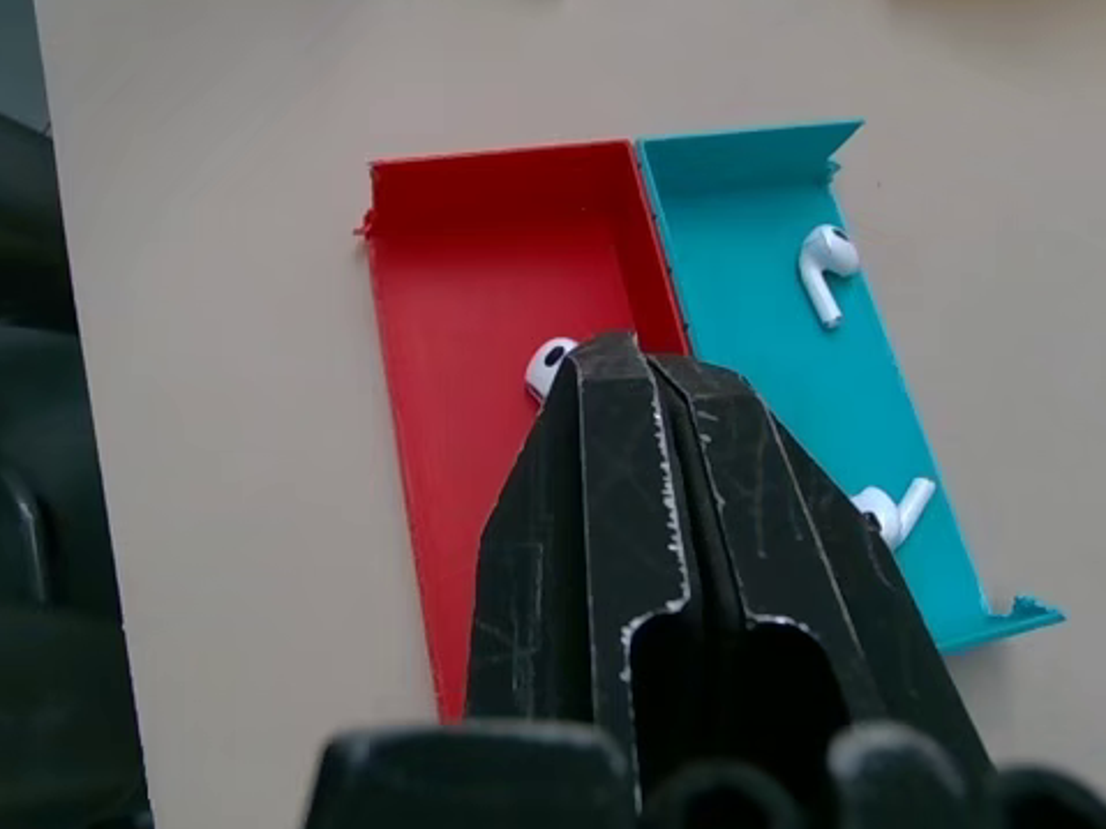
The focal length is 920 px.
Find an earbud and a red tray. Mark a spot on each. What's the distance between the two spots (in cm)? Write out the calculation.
Earbud: pixel (830, 250), depth ≈ 27.2 cm
Red tray: pixel (511, 250), depth ≈ 26.3 cm
Difference across the image ≈ 9.4 cm
Depth difference = 27.2 - 26.3 = 0.9 cm
Total distance = sqrt(difference across the image^2 + depth difference^2) = sqrt(9.4^2 + 0.9^2) = 9.4 cm
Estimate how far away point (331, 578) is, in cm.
22.1
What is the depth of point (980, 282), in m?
0.290
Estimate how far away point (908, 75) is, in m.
0.324
